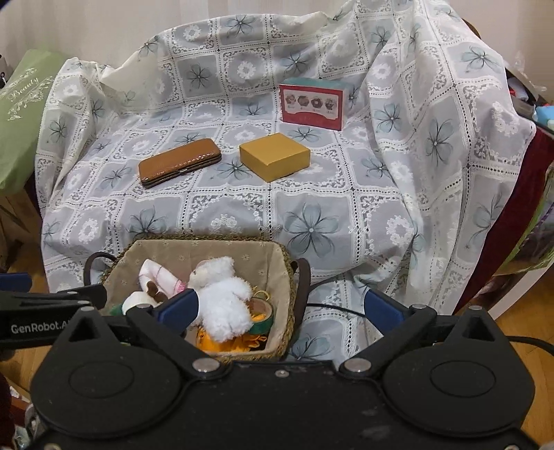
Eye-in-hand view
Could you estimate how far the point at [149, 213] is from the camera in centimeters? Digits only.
34.9
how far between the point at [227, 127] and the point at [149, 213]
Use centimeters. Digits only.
29.3
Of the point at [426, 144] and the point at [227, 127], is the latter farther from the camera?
yes
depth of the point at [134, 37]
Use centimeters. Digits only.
48.1
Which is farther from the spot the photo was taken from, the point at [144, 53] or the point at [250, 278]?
point at [144, 53]
